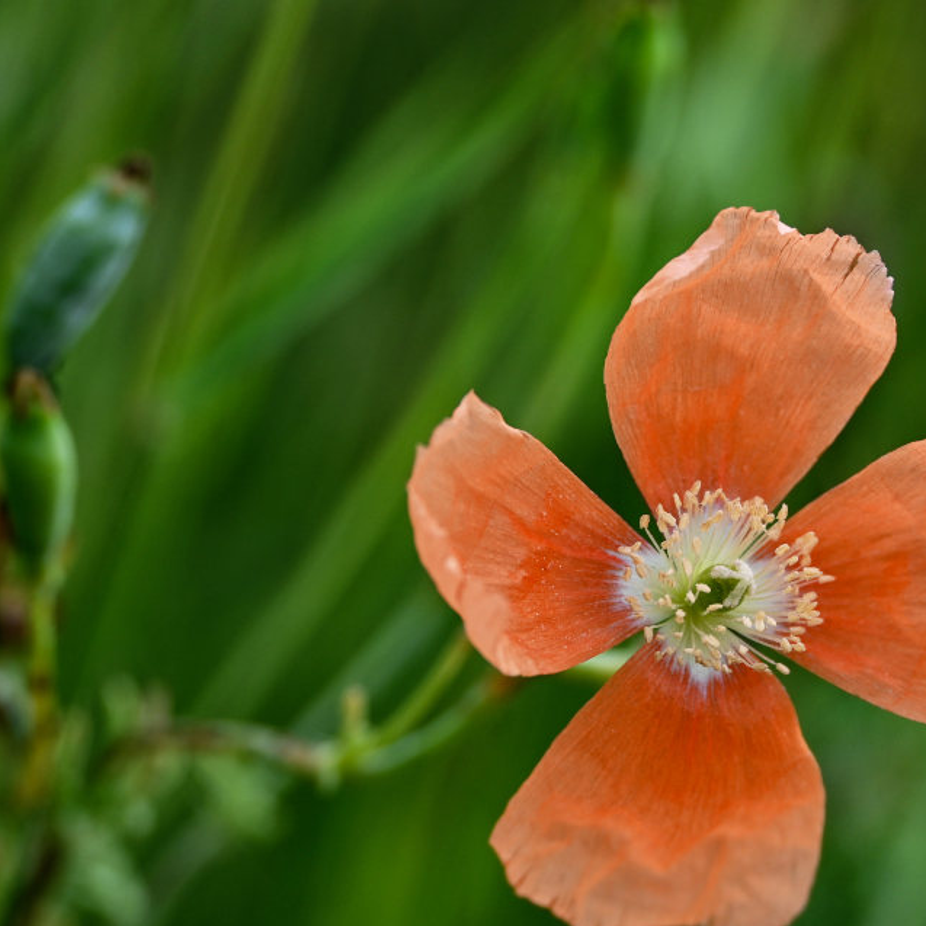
In the real scene, the seed pod located at (77, 266) and the poppy petal located at (672, 807) are separated by 0.050 metres, point to point.
From pixel (810, 321) to pixel (567, 794) it is 0.034 metres.
The segment joining pixel (563, 880) and pixel (34, 522) has a length of 0.038 metres.
The seed pod located at (77, 266) has a depth from the camera of 0.150 metres.
